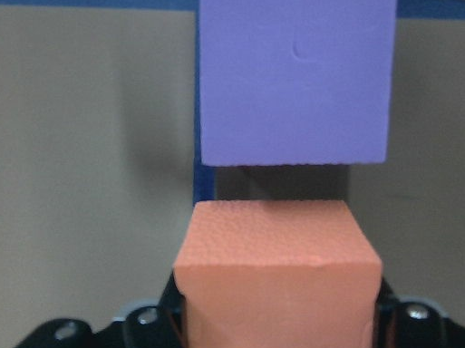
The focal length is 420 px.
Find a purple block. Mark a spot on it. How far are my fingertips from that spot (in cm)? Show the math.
Where the fingertips would meet: at (273, 273), depth ~ 15.9 cm
Purple block: at (296, 35), depth ~ 12.7 cm
Forward = object depth - fingertip depth = 12.7 - 15.9 = -3.2 cm
Right of the fingertips ~ 0.5 cm
Down from the fingertips ~ -7.9 cm
Straight-line distance = sqrt(forward**2 + right**2 + down**2) = sqrt((-3.2)**2 + 0.5**2 + (-7.9)**2) = 8.5 cm
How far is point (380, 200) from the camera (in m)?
0.204
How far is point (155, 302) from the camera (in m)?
0.214
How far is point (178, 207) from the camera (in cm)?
20.4
